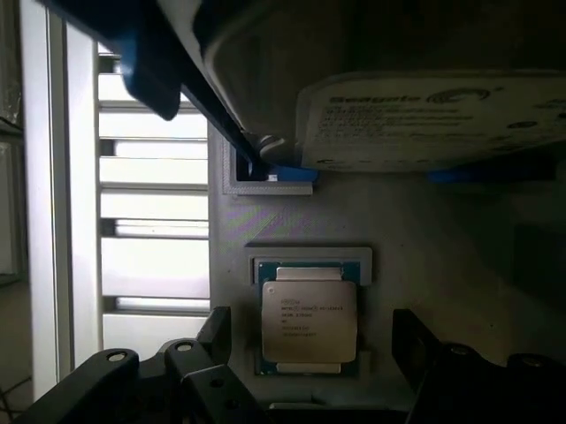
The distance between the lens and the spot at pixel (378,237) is 6.4 inches.
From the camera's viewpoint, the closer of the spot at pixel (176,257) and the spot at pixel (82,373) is the spot at pixel (82,373).
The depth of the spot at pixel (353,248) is 6.1 inches.
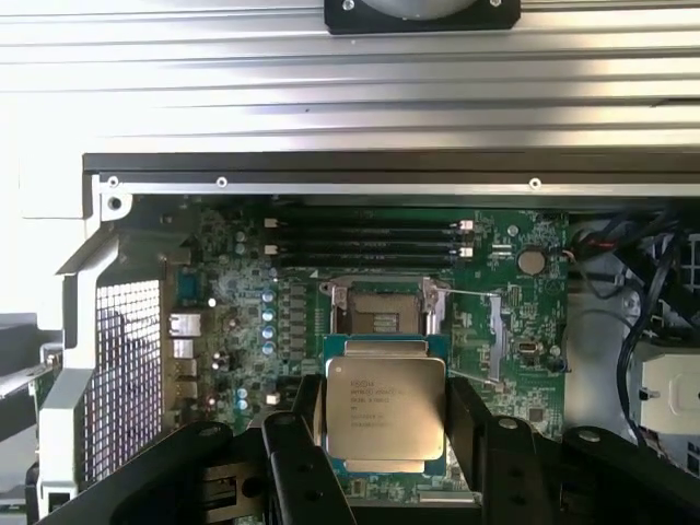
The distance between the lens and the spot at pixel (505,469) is 3.2 inches.
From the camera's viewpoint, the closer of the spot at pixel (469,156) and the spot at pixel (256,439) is the spot at pixel (256,439).
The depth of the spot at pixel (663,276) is 11.9 inches.
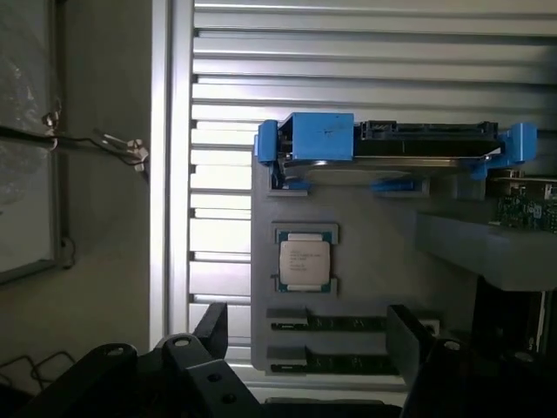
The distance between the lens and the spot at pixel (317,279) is 11.5 inches.
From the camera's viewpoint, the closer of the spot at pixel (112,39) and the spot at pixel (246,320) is the spot at pixel (246,320).
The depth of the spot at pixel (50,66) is 40.4 inches.
